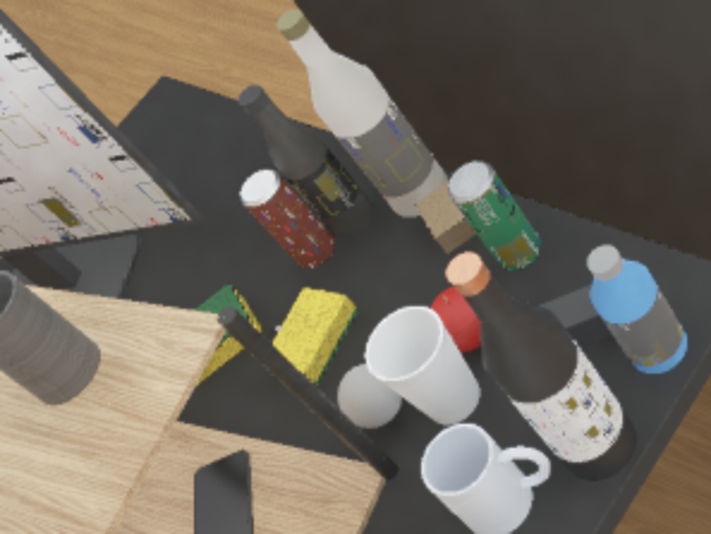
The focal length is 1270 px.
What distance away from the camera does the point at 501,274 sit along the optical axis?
1389mm

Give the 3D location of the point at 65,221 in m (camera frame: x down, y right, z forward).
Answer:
(-0.057, -0.349, 1.590)

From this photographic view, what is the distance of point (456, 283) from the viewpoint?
0.995 m

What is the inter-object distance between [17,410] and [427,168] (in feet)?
1.771

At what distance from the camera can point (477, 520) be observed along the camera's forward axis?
46.38 inches

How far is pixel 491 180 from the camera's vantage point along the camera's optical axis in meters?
1.290

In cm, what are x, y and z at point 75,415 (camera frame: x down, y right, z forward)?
(12.6, -23.8, 113.4)

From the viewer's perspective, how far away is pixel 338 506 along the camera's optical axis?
131.0 centimetres

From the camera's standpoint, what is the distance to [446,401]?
4.157 feet

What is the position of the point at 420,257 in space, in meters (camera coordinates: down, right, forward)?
(-0.011, 0.075, 1.467)

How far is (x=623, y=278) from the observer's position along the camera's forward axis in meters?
1.129

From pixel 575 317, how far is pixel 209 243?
59.1 cm

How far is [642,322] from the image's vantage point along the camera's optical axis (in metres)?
1.151

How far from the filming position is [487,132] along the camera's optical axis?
204.4cm
